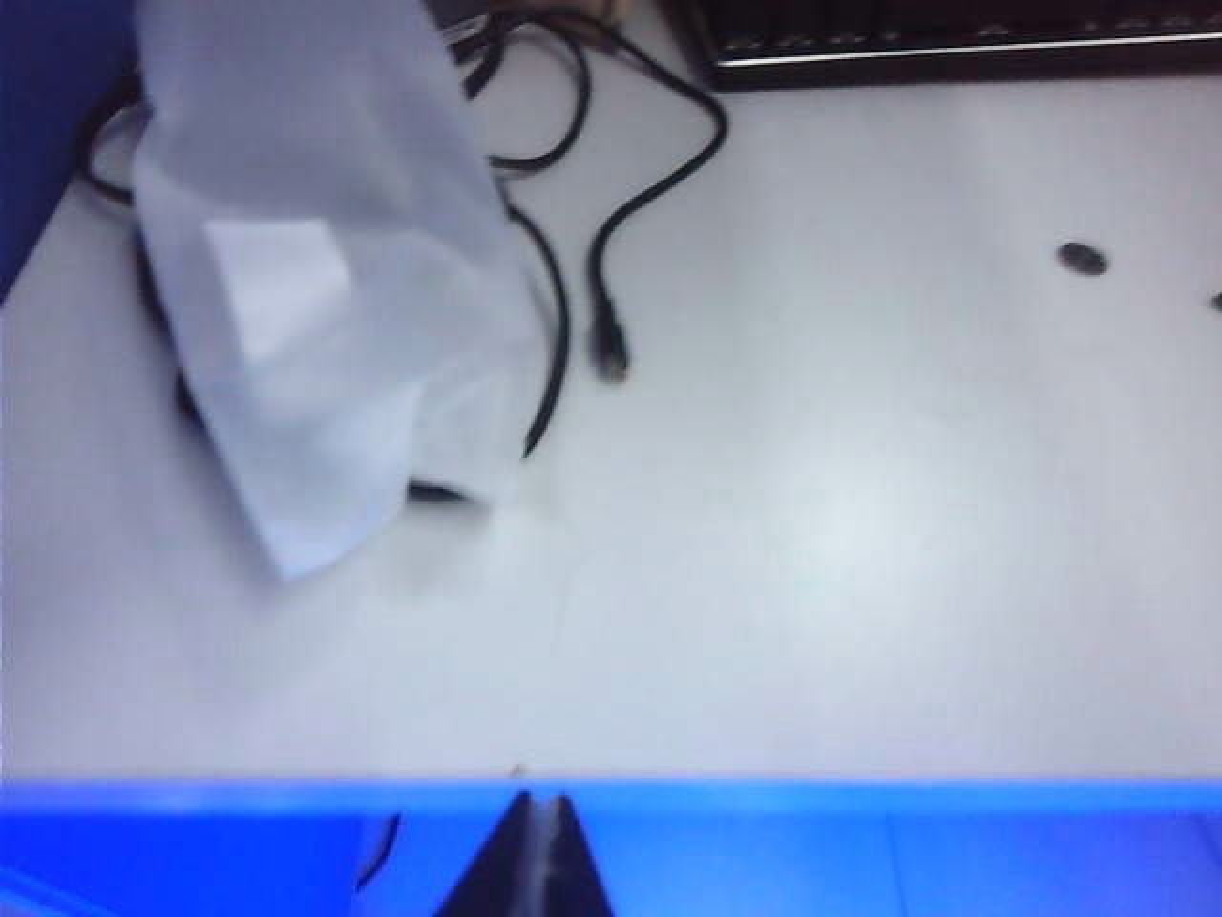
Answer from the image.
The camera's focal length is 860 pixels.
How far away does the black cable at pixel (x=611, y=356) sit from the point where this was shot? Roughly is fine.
280 mm.
